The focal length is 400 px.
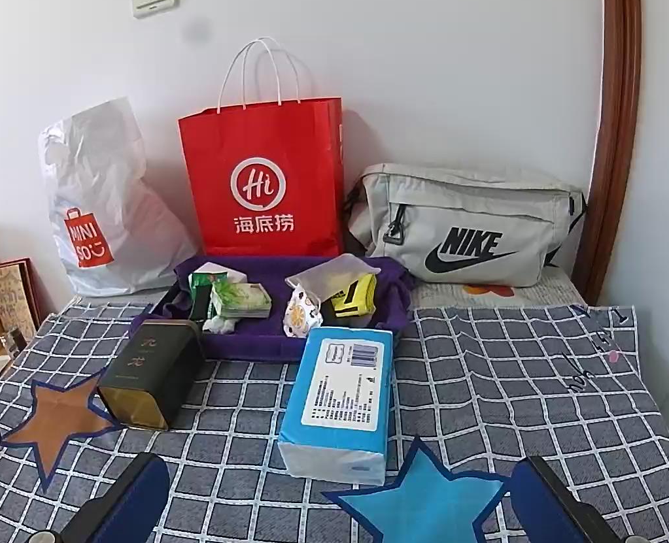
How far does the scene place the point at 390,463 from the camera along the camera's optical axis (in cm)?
33.8

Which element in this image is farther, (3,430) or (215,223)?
(215,223)

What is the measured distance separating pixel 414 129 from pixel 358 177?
5.42 inches

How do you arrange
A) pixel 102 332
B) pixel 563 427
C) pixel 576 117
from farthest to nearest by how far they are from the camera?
pixel 576 117 → pixel 102 332 → pixel 563 427

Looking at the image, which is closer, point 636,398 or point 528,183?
point 636,398

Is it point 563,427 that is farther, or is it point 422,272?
point 422,272

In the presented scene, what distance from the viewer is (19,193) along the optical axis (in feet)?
2.374

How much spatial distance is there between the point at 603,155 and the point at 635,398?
1.519ft

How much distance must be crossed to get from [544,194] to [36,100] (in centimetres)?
98.3

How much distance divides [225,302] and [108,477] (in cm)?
26.5

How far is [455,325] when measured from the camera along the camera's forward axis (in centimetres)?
51.5

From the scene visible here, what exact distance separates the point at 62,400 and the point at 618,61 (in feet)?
3.321

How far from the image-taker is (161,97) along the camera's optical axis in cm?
63.8

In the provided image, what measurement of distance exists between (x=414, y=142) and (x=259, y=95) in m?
0.275

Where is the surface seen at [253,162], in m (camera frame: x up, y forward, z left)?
(0.164, 0.575, 0.118)

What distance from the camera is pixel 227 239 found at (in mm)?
644

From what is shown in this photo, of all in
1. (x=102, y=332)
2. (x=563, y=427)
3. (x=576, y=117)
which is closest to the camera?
(x=563, y=427)

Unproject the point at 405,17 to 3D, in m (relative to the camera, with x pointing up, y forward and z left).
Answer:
(0.429, 0.566, -0.112)

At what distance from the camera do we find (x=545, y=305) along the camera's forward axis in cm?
56.7

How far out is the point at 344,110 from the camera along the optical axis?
648 millimetres

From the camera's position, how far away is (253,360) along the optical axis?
474mm

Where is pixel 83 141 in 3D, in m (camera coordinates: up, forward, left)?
(0.203, 0.478, 0.355)

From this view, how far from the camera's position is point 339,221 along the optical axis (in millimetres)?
639
